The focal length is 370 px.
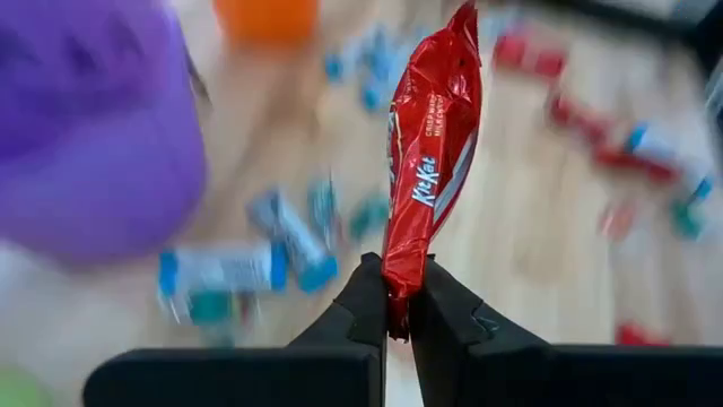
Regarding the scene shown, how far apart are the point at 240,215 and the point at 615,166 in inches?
15.37

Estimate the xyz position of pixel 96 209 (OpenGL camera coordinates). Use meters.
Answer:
(-0.150, -0.002, -0.203)

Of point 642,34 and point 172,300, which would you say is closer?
point 172,300

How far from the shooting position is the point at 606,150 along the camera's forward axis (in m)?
0.398

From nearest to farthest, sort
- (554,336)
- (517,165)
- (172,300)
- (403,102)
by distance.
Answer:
(403,102) < (172,300) < (554,336) < (517,165)

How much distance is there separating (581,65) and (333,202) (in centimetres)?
40.3

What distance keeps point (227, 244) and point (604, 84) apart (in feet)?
1.629

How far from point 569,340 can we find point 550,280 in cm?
5.0

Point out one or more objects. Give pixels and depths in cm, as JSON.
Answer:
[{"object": "red KitKat candy", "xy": [429, 170], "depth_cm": 9.2}]

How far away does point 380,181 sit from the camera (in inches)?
13.79

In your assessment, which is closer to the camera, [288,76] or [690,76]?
[288,76]

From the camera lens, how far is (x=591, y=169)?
391mm

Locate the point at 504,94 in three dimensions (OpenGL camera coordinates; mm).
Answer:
(168, 135, -437)

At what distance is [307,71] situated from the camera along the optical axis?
16.38 inches

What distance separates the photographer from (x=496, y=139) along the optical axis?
0.397m

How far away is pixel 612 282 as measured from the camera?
1.061ft

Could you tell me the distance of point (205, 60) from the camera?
0.406m

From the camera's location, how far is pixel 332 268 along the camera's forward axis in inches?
11.51
